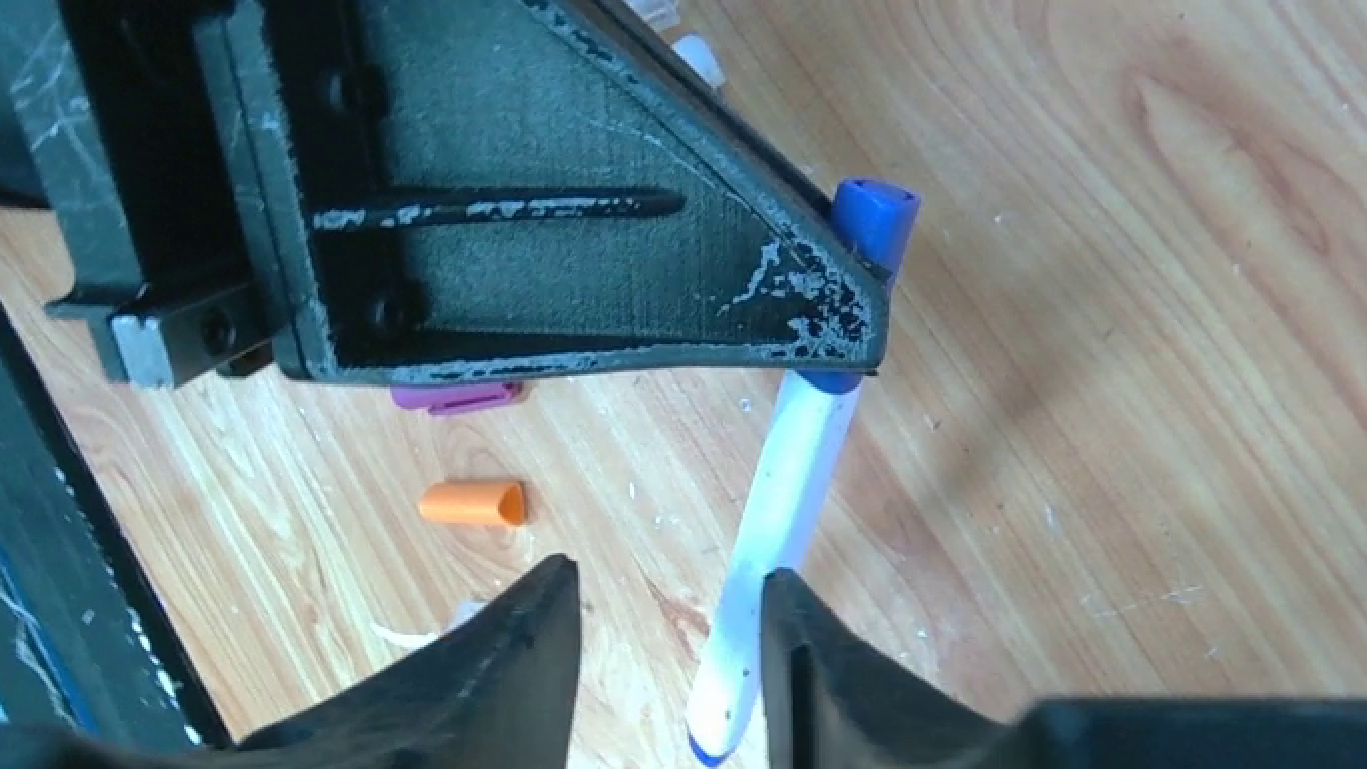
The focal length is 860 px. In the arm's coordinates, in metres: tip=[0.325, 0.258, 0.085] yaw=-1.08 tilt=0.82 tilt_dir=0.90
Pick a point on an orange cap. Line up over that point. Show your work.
Orange cap: at (459, 501)
Where the gripper would land: (791, 512)
Offset right in the image ≈ -0.096 m
Offset up in the image ≈ -0.002 m
Image right, in the arm's axes = (cos(yaw), sin(yaw)) = (cos(-1.08), sin(-1.08)) = (0.471, -0.882)
Image up, in the arm's axes = (-sin(yaw), cos(yaw)) = (0.882, 0.471)
Move = offset right × image right + offset up × image up = -0.096 × (0.471, -0.882) + (-0.002) × (0.882, 0.471) = (-0.047, 0.084) m
New position = tip + move = (0.325, 0.258) + (-0.047, 0.084) = (0.278, 0.342) m
Distance to move = √((-0.047)² + 0.084²) = 0.096 m
Lined up to begin with (within 0.02 m)? 0.096 ≥ 0.02, so no
